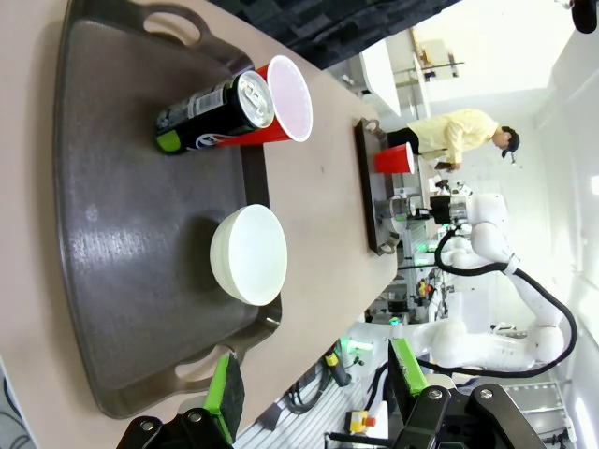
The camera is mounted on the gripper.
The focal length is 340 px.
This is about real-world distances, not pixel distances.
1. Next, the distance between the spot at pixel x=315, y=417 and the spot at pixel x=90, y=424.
~807 mm
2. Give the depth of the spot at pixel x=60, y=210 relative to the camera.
~233 mm
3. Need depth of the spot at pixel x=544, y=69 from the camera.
~2818 mm
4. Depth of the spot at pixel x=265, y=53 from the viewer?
~528 mm
